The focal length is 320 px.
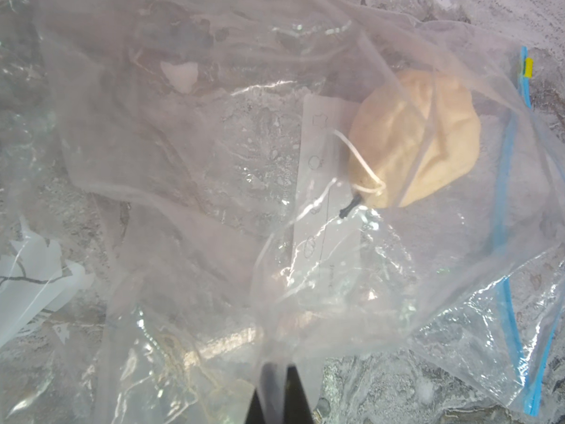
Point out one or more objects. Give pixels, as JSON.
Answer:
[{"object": "pale yellow pear", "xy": [417, 136]}, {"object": "clear zip-top bag", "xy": [222, 214]}]

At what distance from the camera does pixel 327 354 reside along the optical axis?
0.237 meters

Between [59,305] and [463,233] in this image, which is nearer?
[59,305]

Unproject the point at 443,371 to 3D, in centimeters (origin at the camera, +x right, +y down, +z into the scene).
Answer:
(13.5, 12.4, 27.3)

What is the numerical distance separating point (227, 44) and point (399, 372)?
258mm

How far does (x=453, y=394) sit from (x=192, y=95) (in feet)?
1.000

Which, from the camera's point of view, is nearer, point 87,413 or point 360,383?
point 87,413

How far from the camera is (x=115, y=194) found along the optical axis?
7.11 inches

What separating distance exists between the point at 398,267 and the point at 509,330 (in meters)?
0.138

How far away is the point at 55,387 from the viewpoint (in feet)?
0.601

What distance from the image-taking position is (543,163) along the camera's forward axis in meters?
0.281

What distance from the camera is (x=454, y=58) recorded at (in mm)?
240

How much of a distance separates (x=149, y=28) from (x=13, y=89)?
76 millimetres

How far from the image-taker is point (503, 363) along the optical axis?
29.4 centimetres

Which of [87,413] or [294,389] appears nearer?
[294,389]

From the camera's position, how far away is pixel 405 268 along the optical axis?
0.809ft

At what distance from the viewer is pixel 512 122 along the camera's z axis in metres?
0.265

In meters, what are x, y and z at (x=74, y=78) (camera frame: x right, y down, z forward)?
(-0.112, -0.068, 0.167)
